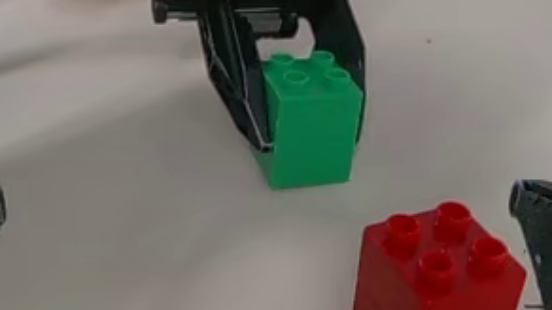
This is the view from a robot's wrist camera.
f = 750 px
Query: To slide the red cube at (437, 282) horizontally in the image until it touches the green cube at (316, 101), which way does the red cube at (437, 282) move, left or right?
Result: left
Query: If x increases rightward in the image, is the image x of the green cube at (316, 101) minus the image x of the red cube at (437, 282) positive or negative?
Result: negative
